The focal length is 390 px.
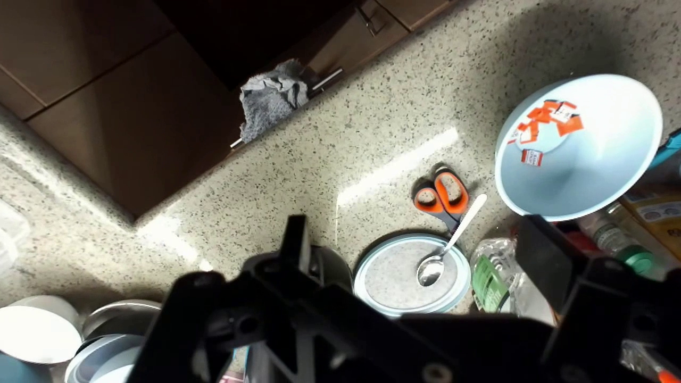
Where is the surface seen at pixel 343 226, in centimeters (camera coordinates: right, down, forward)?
(0.1, 5.0, 57.5)

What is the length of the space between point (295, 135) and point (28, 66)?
443 millimetres

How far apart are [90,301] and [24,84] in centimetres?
34.2

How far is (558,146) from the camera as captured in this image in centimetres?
52.7

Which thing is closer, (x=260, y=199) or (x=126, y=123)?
(x=260, y=199)

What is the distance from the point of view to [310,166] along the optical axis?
521 mm

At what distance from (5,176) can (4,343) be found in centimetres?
26.2

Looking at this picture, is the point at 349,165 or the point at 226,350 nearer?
the point at 226,350

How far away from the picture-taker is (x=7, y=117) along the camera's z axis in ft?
1.62

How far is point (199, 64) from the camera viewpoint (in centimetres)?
114.4

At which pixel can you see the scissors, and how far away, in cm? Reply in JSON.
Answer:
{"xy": [443, 200], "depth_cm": 54.2}

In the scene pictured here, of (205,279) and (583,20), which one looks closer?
(205,279)

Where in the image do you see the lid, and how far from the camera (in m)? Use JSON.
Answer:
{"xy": [391, 279], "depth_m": 0.636}

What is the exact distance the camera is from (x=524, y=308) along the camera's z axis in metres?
0.54

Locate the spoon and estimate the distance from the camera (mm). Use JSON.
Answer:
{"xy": [450, 242], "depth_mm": 585}

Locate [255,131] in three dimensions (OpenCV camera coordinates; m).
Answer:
(-0.125, -0.087, 0.558)

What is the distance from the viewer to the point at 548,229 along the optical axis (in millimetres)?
142

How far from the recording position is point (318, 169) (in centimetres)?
52.3

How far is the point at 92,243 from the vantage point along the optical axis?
1.851ft

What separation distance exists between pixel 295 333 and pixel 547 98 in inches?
15.87
